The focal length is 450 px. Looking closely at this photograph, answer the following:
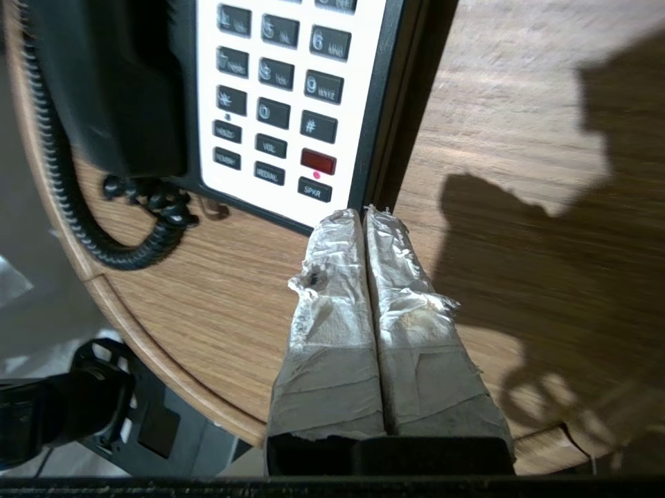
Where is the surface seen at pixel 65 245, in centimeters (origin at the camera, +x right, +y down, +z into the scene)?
(-18.9, -0.3, 30.7)

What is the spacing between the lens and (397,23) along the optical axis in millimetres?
134

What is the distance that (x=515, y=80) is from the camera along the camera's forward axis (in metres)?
0.163

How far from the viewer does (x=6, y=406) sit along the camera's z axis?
42.9 cm

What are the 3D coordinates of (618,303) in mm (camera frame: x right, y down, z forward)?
(110, 21, 173)

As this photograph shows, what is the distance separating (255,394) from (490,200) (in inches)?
7.33

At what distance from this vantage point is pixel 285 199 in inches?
7.25

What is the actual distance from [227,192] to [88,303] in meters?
0.598

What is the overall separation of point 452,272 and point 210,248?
0.137 metres

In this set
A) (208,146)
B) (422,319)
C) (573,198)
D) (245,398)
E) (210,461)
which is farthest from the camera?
(210,461)

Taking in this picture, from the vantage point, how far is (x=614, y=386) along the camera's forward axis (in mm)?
183

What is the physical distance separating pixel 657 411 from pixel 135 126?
23.8cm

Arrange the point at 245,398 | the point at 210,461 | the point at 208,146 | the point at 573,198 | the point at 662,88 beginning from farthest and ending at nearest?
the point at 210,461 → the point at 245,398 → the point at 208,146 → the point at 573,198 → the point at 662,88

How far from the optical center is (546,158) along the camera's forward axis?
0.549ft

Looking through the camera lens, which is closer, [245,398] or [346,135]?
[346,135]

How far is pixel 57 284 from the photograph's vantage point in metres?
0.637

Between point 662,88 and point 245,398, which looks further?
point 245,398

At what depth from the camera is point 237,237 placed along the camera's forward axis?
244 mm

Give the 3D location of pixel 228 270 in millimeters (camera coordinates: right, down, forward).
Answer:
(-61, 12, 256)

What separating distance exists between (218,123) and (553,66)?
0.127m

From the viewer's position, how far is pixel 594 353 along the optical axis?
0.601ft

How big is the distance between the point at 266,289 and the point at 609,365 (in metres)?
0.165

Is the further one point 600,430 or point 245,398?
point 245,398
